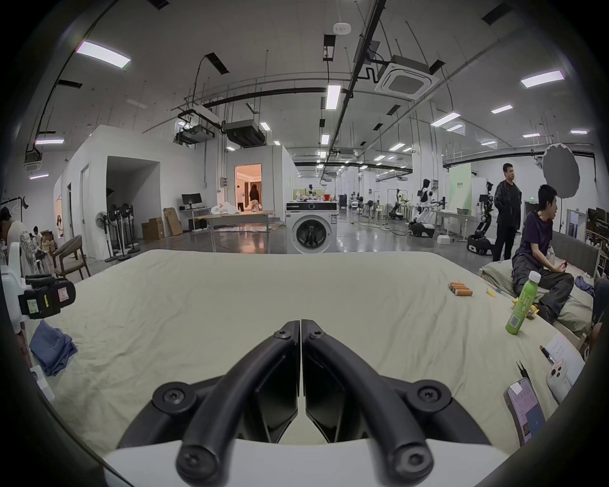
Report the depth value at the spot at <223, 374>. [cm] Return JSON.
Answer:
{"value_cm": 25.7}
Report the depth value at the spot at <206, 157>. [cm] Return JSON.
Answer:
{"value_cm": 573.0}
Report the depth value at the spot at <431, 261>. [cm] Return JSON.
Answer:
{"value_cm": 81.6}
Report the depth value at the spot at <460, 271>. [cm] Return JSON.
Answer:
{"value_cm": 65.7}
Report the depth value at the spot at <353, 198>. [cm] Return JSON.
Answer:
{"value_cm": 767.3}
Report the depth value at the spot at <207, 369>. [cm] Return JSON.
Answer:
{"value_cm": 26.0}
